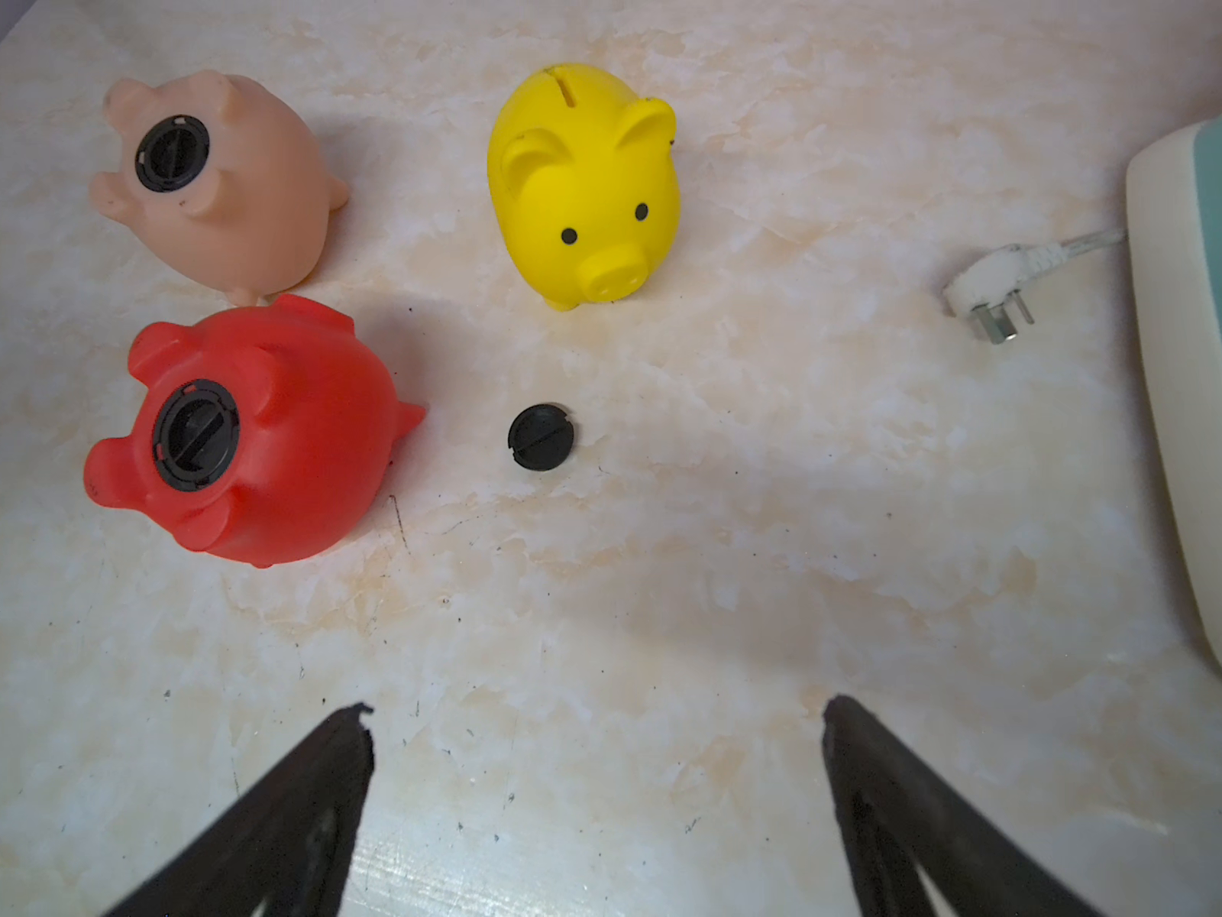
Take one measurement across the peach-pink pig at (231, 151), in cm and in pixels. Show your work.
Real size ≈ 10.8 cm
Opposite edges: (155, 254), (274, 95)
Apparent size = √((274 − 155)² + (254 − 95)²) = 199 px
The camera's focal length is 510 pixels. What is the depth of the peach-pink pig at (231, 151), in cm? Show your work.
Distance = focal length × real size ÷ apparent size = 510 × 10.8 ÷ 199 = 27.7 cm
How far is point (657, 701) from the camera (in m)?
0.244
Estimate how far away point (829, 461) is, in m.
0.273
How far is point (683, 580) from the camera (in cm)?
26.1
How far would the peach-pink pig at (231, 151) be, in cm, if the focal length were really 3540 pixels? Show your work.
Distance = focal length × real size ÷ apparent size = 3540 × 10.8 ÷ 199 = 192.1 cm
